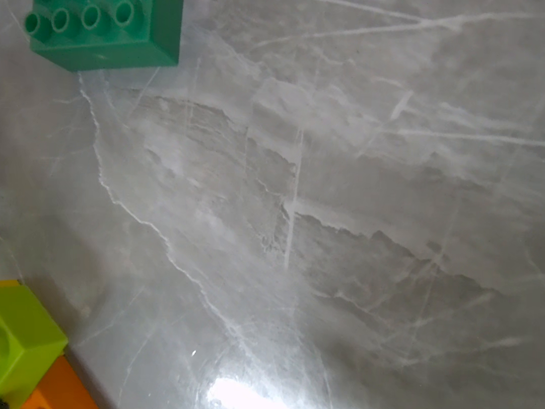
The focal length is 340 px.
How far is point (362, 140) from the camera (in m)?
0.128
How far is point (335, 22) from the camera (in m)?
0.131
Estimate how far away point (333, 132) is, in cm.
13.1
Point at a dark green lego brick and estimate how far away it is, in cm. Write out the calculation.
Position in the image: (102, 19)
Opposite edges: (26, 16), (182, 8)
Span in pixels = sqrt((182 - 26)^2 + (16 - 8)^2) = 156 px
Real span: about 6.8 cm
Depth = focal length * real span / span in pixels = 340 * 6.8 / 156 = 14.8 cm
